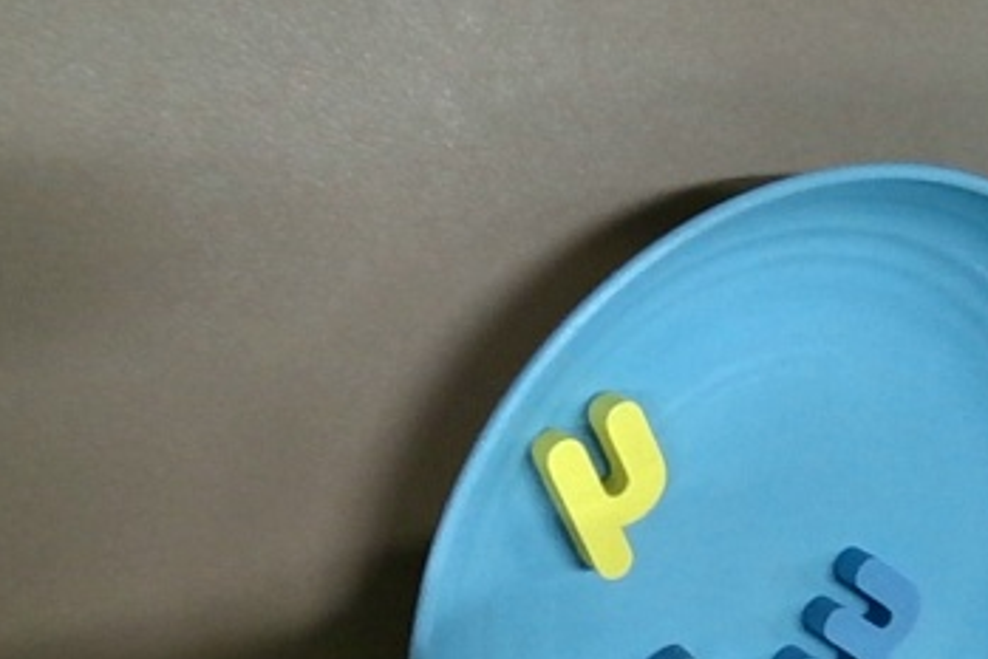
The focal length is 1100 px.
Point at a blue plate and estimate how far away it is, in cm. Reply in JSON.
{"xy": [986, 428], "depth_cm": 26.4}
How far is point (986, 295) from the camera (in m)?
0.250
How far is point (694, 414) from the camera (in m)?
0.234
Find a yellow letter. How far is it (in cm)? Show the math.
Location: (601, 490)
Opposite edges: (560, 512), (664, 460)
Size in pixels = sqrt((664 - 560)^2 + (512 - 460)^2) = 116 px
Real size ≈ 2.4 cm
Distance from the camera = focal length * real size / size in pixels = 1100 * 2.4 / 116 = 22.8 cm
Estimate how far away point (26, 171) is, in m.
0.180
